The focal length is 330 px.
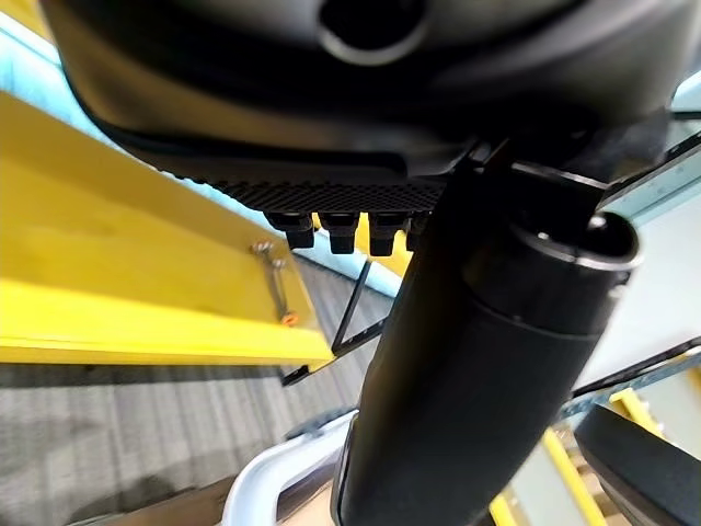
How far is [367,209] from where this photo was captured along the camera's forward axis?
0.093m

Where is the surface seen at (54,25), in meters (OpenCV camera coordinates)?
(-0.048, -0.039, 0.049)

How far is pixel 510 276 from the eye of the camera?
6.6 cm

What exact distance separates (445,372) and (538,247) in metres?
0.042

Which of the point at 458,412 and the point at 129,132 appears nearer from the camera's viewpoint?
the point at 129,132

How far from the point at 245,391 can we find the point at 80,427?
375 millimetres

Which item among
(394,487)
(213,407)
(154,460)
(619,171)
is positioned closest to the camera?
(619,171)

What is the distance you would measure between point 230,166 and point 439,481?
11.2 cm

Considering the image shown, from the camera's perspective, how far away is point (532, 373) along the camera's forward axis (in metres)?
0.083

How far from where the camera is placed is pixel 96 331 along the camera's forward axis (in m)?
0.458

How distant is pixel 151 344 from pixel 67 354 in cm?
10.7

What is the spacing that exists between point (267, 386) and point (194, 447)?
0.930 feet

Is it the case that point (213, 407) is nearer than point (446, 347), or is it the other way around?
point (446, 347)

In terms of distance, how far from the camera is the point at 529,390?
0.087 metres

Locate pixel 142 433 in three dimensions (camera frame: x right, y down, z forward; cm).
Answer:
(-41.5, 29.4, 62.6)

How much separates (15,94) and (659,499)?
0.961 m

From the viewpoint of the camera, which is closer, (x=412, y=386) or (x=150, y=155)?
(x=150, y=155)

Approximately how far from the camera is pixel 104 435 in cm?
57.2

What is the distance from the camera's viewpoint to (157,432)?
649mm

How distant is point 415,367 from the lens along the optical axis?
8.7 cm

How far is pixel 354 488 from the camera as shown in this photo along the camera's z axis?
0.346 feet

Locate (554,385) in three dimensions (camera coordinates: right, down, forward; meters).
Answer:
(0.048, 0.027, 0.082)

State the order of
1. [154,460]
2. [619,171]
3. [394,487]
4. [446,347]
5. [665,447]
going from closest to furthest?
1. [619,171]
2. [446,347]
3. [394,487]
4. [665,447]
5. [154,460]
